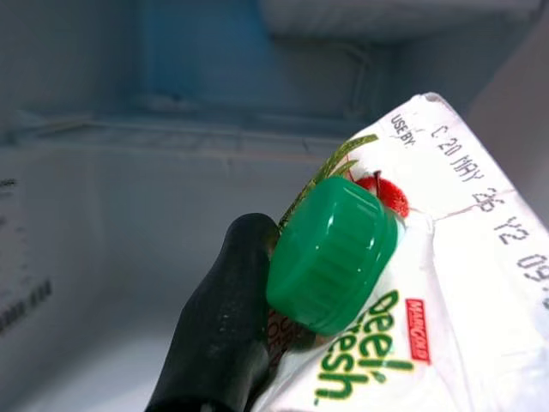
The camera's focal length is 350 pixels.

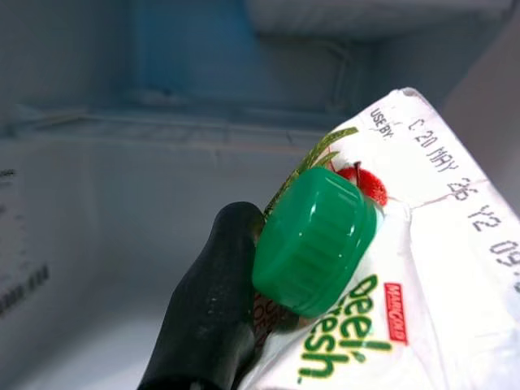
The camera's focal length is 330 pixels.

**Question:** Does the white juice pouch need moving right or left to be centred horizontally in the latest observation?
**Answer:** left

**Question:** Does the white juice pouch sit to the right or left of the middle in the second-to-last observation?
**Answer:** right

